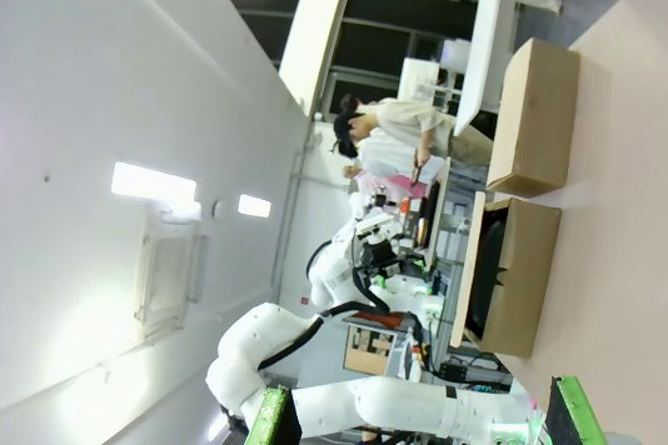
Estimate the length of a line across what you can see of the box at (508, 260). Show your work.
Real span ≈ 23.2 cm
Edges: (492, 350), (519, 201)
Apparent span = √((519 - 492)² + (350 - 201)²) = 151 px
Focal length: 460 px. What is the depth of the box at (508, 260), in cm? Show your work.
Distance = focal length × real span / apparent span = 460 × 23.2 / 151 = 70.7 cm
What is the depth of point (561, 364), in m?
0.571
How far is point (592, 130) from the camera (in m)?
0.588
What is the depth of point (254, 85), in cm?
378.9
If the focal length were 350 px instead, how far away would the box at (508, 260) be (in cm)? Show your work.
Distance = focal length × real span / apparent span = 350 × 23.2 / 151 = 53.8 cm
